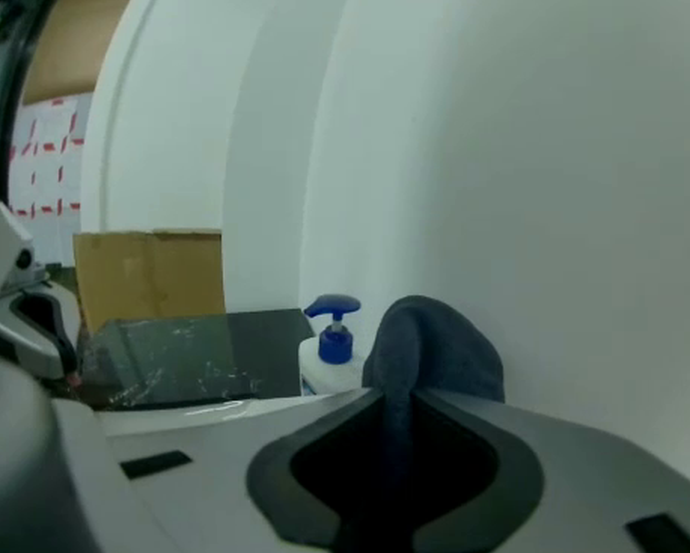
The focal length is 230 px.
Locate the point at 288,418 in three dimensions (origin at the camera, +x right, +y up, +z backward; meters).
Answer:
(-0.022, -0.051, -0.076)

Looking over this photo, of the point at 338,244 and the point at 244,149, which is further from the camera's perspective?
the point at 244,149

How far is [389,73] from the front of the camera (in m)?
0.233

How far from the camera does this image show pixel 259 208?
1.836 ft

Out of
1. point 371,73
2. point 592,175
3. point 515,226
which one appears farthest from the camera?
point 371,73

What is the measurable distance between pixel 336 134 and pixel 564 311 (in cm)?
44.0

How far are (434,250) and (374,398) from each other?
12.5 centimetres

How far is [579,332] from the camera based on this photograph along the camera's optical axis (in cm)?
7.2

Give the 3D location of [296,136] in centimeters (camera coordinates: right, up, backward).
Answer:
(-13.4, 34.6, -52.8)

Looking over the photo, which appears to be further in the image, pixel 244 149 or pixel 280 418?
pixel 244 149

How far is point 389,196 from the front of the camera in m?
0.234

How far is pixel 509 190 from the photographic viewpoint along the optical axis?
0.354 ft

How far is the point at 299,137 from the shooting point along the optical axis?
532 mm

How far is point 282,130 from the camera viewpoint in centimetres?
51.4

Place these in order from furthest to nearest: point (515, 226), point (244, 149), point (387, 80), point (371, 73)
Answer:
point (244, 149) → point (371, 73) → point (387, 80) → point (515, 226)

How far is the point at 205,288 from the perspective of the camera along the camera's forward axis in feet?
2.842

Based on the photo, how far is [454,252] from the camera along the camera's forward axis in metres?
0.153

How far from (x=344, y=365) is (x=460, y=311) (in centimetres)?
10.6

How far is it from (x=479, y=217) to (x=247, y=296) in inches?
23.76

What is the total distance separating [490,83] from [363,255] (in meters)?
0.224

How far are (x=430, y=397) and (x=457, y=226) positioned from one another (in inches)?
4.66

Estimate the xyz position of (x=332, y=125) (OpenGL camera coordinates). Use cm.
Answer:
(-3.7, 29.9, -41.4)
